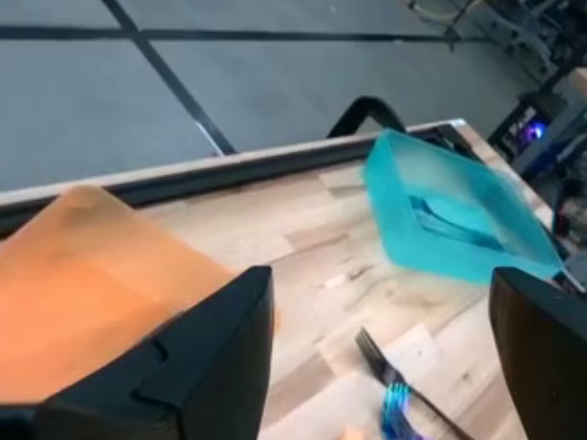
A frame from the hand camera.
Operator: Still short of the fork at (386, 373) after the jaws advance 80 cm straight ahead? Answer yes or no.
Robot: no
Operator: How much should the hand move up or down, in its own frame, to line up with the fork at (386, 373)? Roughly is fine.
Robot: Move 28 cm down.
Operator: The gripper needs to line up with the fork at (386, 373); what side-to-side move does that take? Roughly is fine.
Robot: Roughly 4 cm right.
